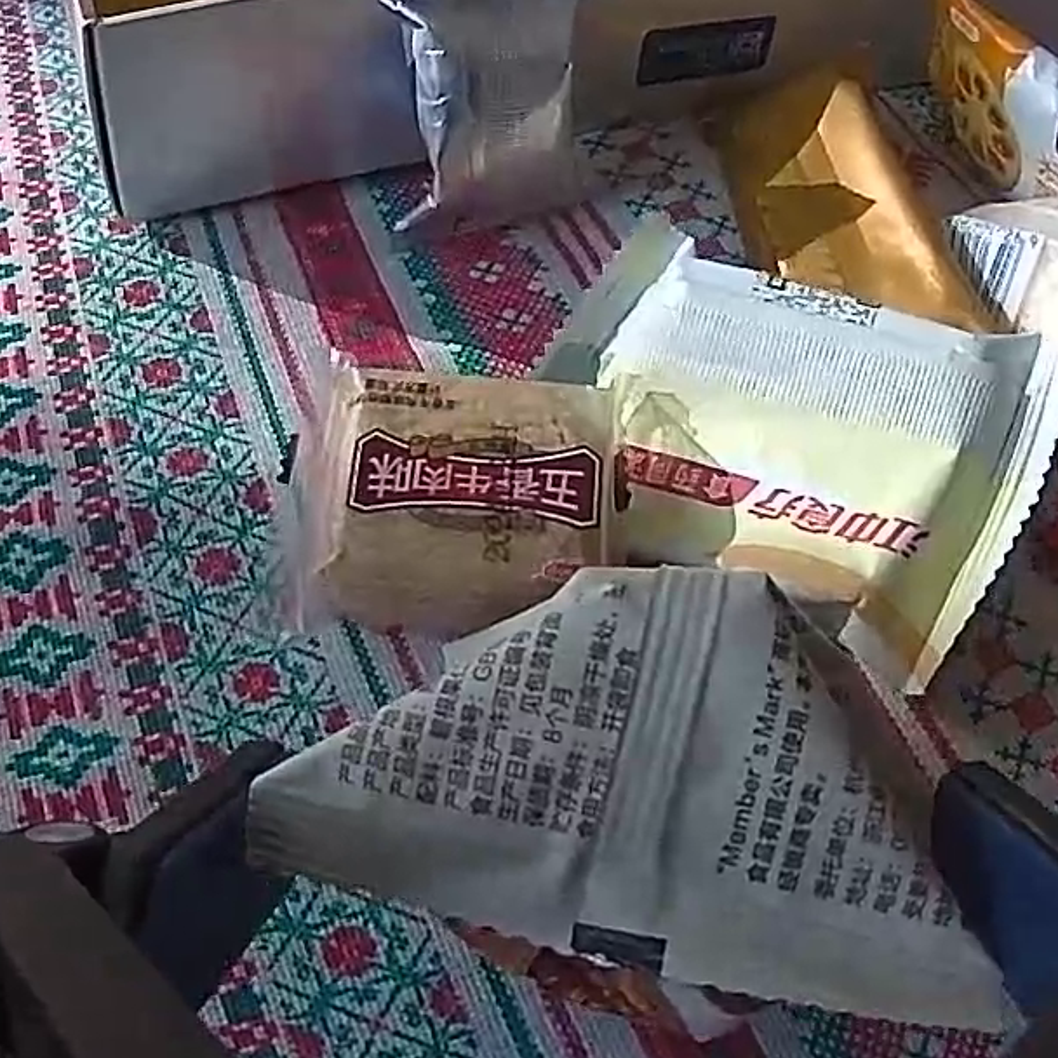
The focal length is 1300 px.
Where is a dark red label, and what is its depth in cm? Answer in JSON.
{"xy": [467, 512], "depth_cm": 17.9}
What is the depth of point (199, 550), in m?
0.195
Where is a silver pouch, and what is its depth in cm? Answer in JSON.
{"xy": [493, 94], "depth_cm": 22.2}
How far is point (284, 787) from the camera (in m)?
0.125
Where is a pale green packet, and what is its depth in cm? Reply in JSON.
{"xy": [815, 442], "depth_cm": 19.0}
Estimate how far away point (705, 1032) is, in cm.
15.7
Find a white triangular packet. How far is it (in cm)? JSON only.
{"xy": [658, 782], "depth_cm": 12.4}
